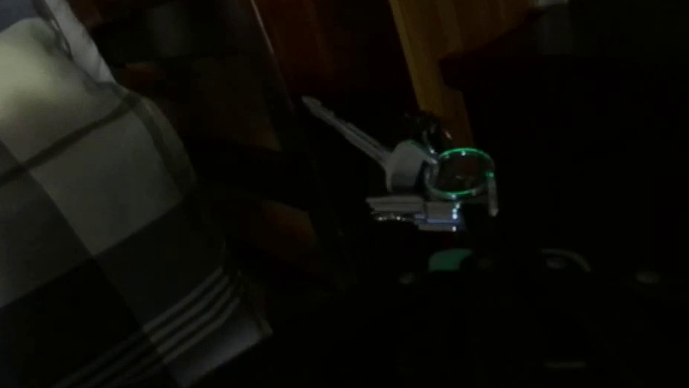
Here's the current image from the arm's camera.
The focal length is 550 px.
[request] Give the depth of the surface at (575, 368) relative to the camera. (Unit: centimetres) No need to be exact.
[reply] 9
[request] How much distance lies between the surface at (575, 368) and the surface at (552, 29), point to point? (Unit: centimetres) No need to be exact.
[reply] 147
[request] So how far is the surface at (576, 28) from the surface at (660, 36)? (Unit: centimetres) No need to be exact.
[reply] 25
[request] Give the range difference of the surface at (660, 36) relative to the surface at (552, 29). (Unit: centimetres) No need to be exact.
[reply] -28
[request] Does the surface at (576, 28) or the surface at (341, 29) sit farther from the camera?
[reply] surface at (576, 28)
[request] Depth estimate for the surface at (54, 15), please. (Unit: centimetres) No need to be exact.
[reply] 36
